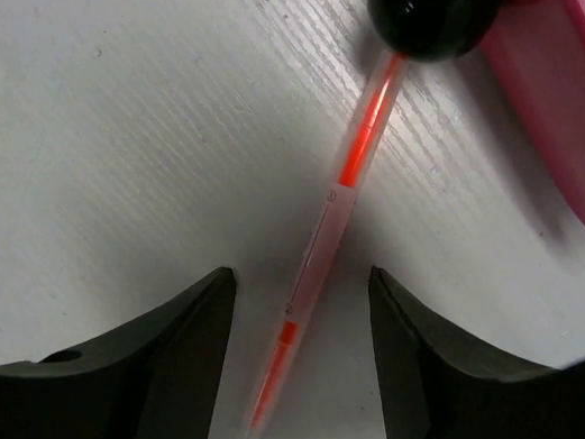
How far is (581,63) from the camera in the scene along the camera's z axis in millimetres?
86

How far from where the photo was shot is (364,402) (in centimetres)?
16.0

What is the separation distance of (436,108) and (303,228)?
0.189 feet

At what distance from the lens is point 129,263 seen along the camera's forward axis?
0.153m

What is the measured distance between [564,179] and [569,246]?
0.109 ft

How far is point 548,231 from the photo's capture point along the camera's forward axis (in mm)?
144

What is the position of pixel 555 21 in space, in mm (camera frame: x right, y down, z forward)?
(53, -40, 86)

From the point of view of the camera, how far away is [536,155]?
13.9 cm

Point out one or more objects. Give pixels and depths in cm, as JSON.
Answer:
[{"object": "thin orange pen", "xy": [330, 206], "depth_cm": 14.0}]

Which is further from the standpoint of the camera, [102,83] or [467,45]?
[102,83]

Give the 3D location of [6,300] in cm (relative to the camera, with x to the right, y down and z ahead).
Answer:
(-10.0, 2.8, 15.8)

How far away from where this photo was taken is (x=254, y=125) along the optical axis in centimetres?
14.1

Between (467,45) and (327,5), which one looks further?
(327,5)

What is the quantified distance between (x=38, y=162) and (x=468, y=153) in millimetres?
140

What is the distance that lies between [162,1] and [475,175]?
0.367ft

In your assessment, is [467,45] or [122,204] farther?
[122,204]

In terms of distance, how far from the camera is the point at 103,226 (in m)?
0.150

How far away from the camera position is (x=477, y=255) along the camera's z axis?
147 millimetres
